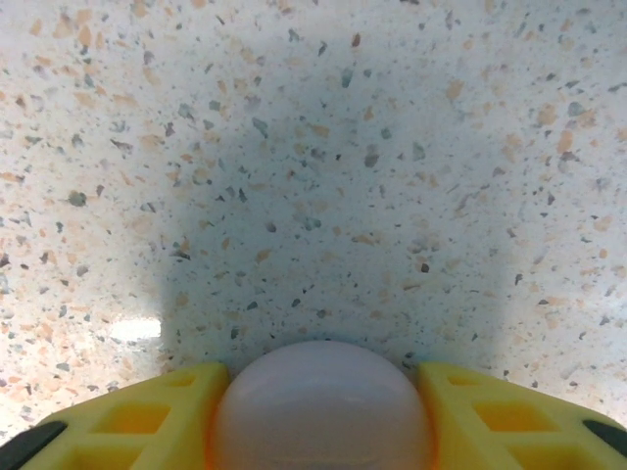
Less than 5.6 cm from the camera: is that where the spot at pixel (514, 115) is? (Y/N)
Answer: N
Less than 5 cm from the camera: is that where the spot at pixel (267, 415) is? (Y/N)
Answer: N
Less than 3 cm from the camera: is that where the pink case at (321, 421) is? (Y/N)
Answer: N
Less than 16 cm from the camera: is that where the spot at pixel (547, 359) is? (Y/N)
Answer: Y
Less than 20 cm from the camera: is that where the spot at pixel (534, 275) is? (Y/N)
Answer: Y
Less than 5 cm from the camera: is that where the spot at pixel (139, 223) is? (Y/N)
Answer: N
